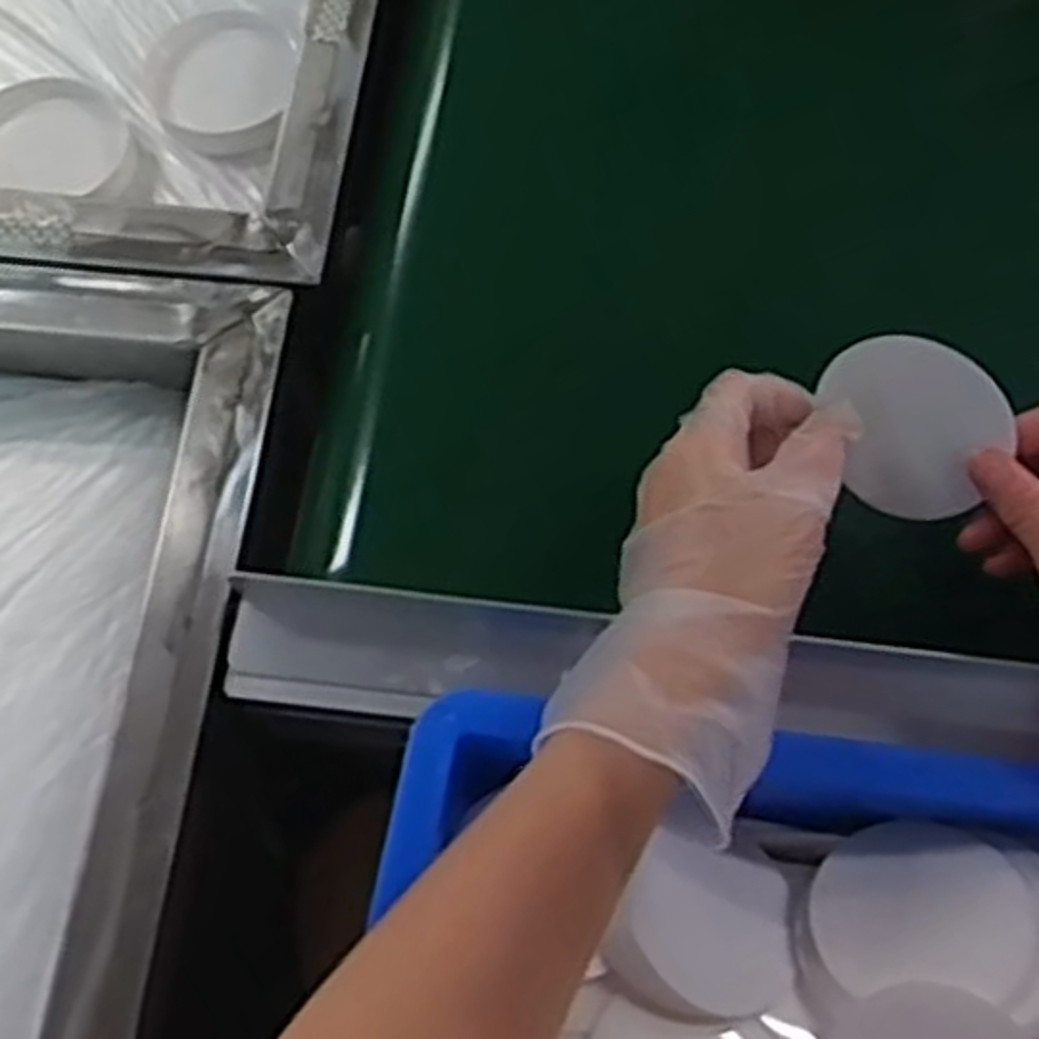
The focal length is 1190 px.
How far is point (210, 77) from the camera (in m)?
0.58
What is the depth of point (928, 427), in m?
0.43
